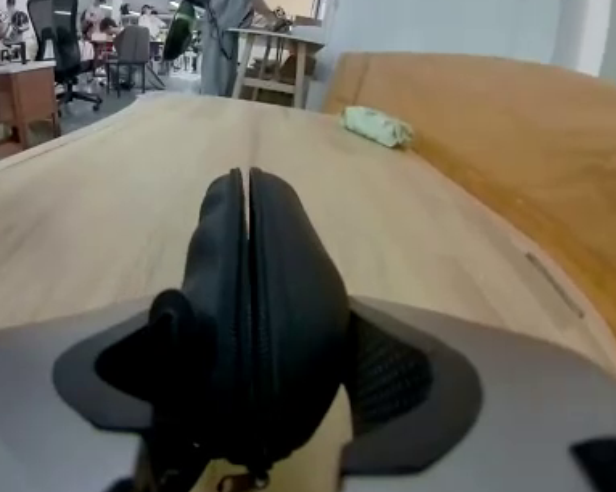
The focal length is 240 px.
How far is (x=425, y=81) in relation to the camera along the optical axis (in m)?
0.539

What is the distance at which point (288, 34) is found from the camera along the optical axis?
1100mm

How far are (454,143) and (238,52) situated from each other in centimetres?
136.5

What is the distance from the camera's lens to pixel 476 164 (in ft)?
1.391

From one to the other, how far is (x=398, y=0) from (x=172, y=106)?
3.247 ft

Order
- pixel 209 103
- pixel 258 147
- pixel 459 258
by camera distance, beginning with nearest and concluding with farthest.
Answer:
pixel 459 258
pixel 258 147
pixel 209 103

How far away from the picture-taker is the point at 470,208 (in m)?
0.375

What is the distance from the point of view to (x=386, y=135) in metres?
0.514

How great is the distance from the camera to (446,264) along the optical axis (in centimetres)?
24.5

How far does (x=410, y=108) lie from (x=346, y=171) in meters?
0.426

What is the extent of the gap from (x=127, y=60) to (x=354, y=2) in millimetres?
1985

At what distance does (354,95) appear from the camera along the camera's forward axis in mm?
930

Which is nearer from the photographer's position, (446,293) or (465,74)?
(446,293)

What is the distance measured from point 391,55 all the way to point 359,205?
2.440 ft

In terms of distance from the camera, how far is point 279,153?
35.6 centimetres

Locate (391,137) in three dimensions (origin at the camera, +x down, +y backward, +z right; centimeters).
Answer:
(-23.4, -51.1, 19.8)

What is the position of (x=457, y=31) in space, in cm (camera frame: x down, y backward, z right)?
(-51.2, -44.3, 43.1)

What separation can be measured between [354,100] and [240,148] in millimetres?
819

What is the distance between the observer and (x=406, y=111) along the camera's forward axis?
62.2cm

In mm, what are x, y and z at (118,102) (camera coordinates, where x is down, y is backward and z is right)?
(-1244, -1516, -1732)

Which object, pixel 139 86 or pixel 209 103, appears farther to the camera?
pixel 139 86

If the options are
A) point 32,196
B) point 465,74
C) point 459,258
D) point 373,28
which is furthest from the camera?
point 373,28

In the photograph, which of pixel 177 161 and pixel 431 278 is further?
pixel 177 161
